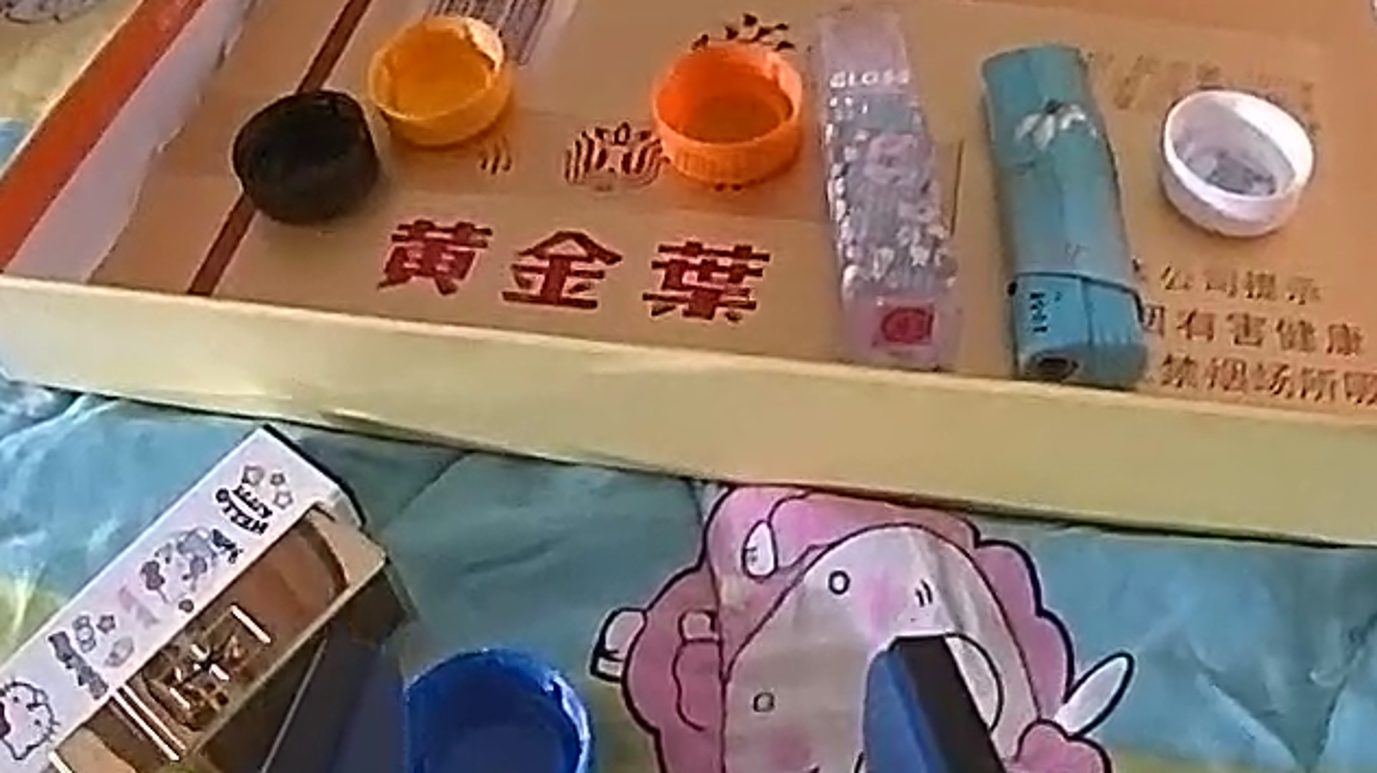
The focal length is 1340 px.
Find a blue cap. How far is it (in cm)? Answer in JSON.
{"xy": [493, 752], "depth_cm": 18.9}
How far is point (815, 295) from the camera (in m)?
0.246
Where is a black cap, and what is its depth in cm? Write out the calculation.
Location: (303, 155)
Edge pixels: (240, 184), (375, 135)
Size in pixels = √((375 - 240)² + (184 - 135)²) = 144 px
Physical size ≈ 3.1 cm
Depth = focal length · physical size / size in pixels = 1340 · 3.1 / 144 = 28.8 cm
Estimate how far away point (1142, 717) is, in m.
0.182
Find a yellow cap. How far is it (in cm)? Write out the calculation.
Location: (441, 75)
Edge pixels: (379, 115), (505, 52)
Size in pixels = √((505 - 379)² + (115 - 52)²) = 141 px
Physical size ≈ 3.1 cm
Depth = focal length · physical size / size in pixels = 1340 · 3.1 / 141 = 29.5 cm
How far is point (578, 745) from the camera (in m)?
0.182
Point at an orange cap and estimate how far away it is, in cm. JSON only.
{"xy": [724, 116], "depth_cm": 27.6}
